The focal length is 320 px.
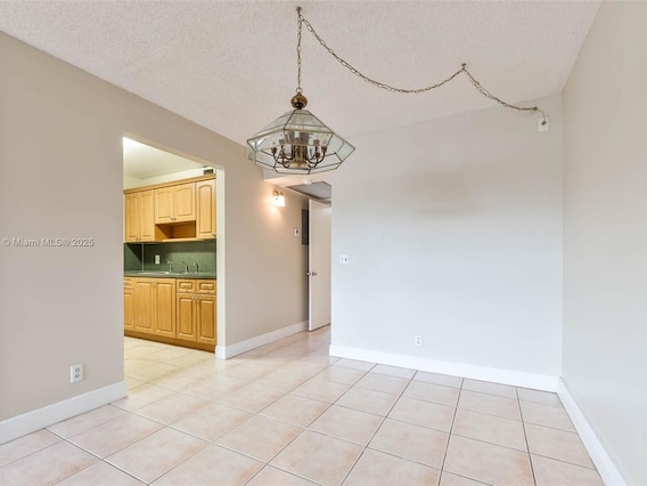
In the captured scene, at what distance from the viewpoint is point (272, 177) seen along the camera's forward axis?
4348mm

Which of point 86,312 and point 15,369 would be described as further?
point 86,312

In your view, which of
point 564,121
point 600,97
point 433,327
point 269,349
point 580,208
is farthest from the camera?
point 269,349

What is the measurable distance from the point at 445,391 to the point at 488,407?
366mm

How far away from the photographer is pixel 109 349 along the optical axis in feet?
8.37

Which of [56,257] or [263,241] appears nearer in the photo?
[56,257]

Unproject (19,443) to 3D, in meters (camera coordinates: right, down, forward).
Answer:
(-1.89, 1.24, 1.95)

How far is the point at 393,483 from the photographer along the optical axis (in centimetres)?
168

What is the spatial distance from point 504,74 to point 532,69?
0.19 m

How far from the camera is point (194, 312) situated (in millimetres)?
3997

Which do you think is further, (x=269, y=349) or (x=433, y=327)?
(x=269, y=349)

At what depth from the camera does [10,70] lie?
2.01 metres

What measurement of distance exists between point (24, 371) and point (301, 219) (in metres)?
3.74

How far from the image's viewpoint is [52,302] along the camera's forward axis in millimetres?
2196

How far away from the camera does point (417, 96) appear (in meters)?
2.89

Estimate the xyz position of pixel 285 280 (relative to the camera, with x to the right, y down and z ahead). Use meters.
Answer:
(-0.57, 0.54, 4.74)

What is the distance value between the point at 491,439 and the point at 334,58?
2.75 meters

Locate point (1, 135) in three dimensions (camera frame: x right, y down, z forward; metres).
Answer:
(-2.03, -0.68, 1.97)

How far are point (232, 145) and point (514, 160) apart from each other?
2993 mm

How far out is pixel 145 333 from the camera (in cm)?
444

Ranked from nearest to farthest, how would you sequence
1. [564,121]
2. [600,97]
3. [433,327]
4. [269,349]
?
[600,97], [564,121], [433,327], [269,349]

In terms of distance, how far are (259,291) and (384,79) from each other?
2.85 metres

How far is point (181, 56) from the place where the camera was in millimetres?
2247
